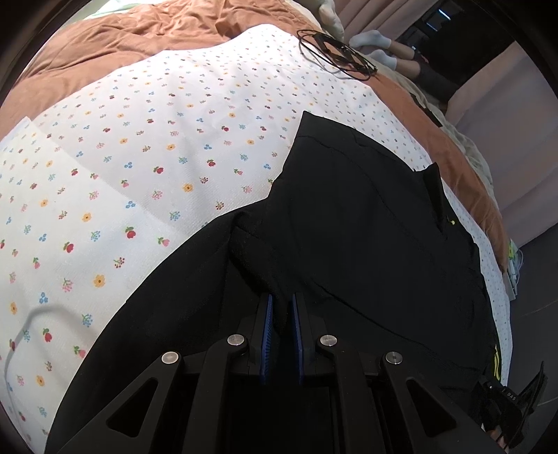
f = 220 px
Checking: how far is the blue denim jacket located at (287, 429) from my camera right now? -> not in the image
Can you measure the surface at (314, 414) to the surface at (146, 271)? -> 5.0 in
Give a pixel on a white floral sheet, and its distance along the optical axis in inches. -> (140, 157), 5.0 in
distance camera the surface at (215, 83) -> 8.0 in
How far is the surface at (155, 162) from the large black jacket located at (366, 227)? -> 7.0 in
